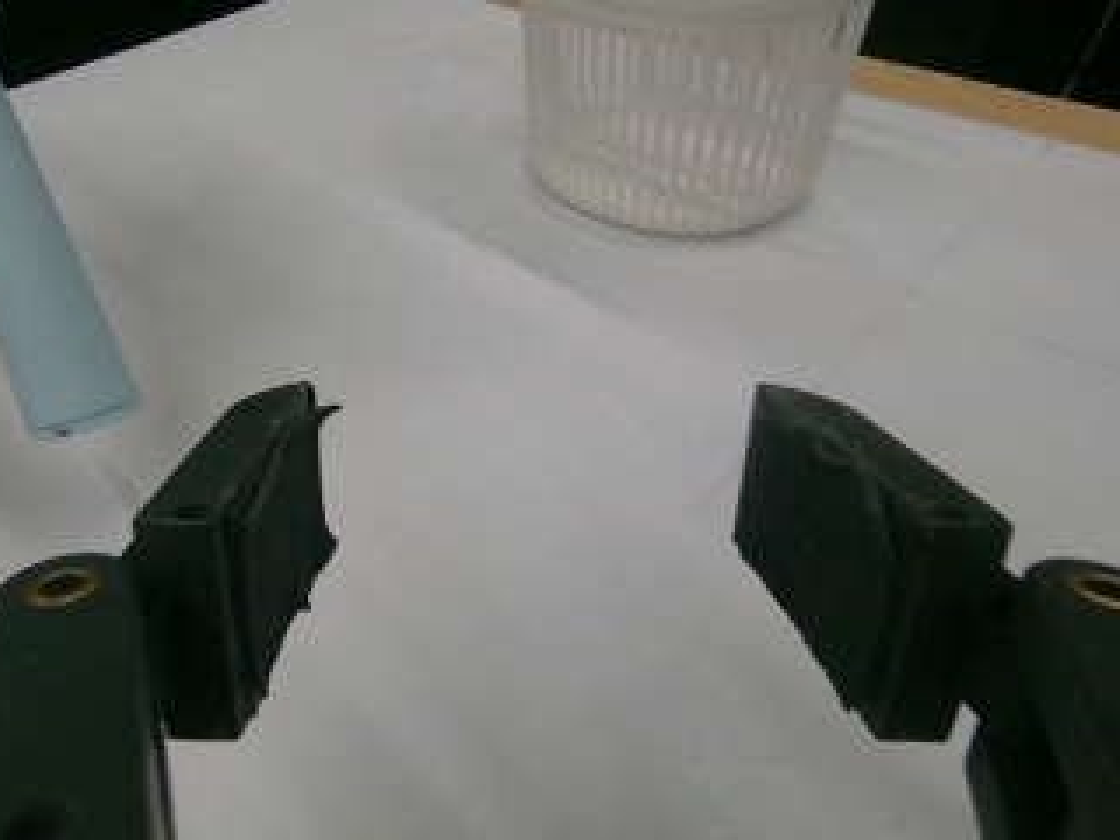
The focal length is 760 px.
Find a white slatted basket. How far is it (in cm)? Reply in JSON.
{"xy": [687, 89], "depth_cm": 26.1}
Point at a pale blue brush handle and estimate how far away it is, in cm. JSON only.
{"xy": [68, 369], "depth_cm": 18.8}
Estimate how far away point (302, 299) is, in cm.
29.7
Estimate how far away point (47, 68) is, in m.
0.54
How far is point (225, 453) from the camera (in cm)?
8.5
